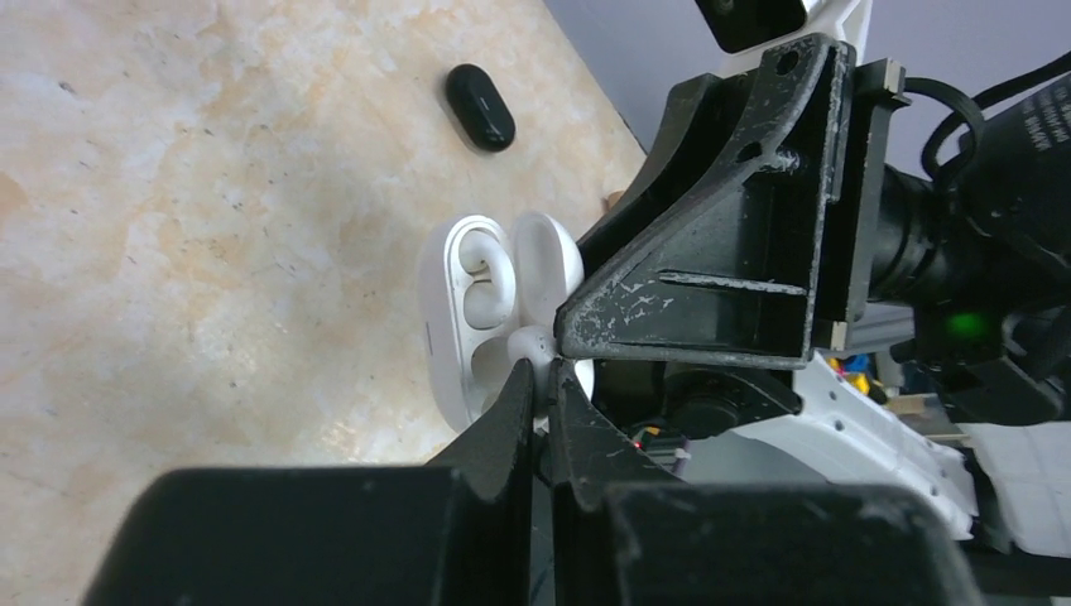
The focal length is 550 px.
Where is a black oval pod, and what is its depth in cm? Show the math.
Pixel: (474, 97)
Edges: (455, 67), (503, 149)
Size in pixels = √((503 - 455)² + (149 - 67)²) = 95 px
Real size ≈ 6.6 cm
Depth = focal length × real size / size in pixels = 550 × 6.6 / 95 = 38.2 cm
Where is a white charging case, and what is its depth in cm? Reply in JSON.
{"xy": [474, 354], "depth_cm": 15.2}
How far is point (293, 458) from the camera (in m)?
0.276
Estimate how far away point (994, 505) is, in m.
0.367
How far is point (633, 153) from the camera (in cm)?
55.4
